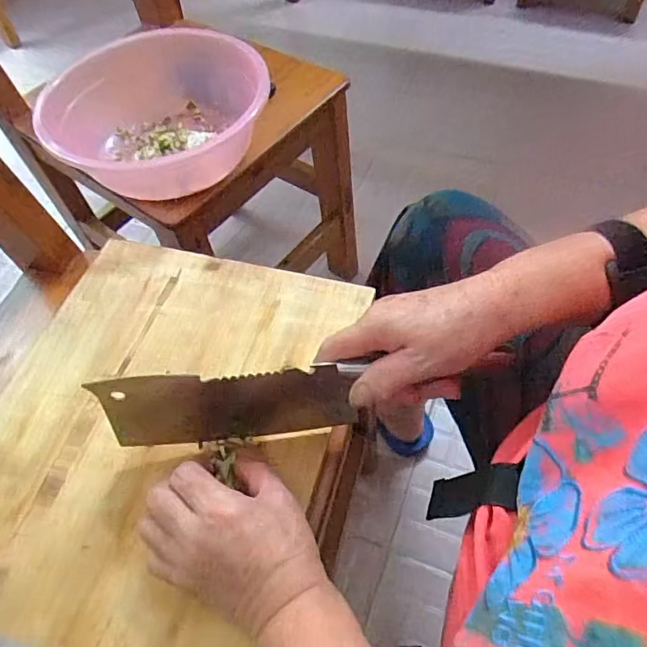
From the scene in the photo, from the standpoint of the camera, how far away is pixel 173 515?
0.34 m

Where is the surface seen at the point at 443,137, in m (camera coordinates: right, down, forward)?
(0.320, -0.498, 1.391)

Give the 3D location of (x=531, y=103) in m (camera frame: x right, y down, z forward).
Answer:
(0.563, -0.597, 1.411)

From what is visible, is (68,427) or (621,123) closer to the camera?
(68,427)

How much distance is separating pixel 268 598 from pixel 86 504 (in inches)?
7.22

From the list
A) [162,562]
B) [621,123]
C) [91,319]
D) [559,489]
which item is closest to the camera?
[559,489]

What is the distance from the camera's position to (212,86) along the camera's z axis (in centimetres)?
69.7

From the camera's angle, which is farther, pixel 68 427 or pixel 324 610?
pixel 68 427

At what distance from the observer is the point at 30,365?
49.4cm

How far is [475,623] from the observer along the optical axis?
22.4 centimetres

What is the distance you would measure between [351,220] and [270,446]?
24.17 inches

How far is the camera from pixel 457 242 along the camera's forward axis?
18.64 inches

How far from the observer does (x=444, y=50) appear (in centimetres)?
164.4

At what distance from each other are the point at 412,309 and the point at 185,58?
52.6 cm

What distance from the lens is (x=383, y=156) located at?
1272mm

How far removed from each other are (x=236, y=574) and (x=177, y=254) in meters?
0.34

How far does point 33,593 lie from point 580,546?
37.2 cm

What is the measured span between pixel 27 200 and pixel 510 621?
0.54 meters

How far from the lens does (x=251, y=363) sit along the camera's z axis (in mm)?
466

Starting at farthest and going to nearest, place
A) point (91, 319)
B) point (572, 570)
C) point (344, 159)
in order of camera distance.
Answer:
point (344, 159) > point (91, 319) > point (572, 570)

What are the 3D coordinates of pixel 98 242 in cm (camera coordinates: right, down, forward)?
(-40.5, -14.6, 94.1)

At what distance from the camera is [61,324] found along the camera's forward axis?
1.691ft
